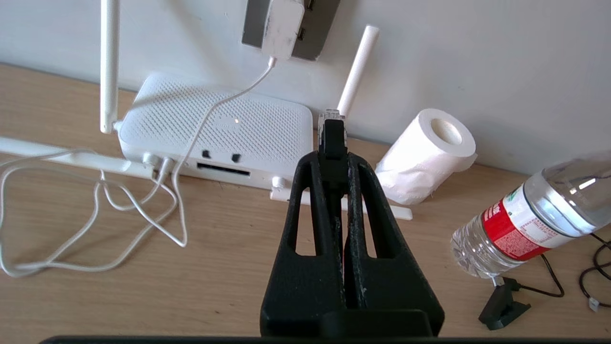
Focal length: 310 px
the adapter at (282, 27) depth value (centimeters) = 27.9
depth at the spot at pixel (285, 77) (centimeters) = 37.2
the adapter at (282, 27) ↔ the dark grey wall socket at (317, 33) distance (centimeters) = 6.0
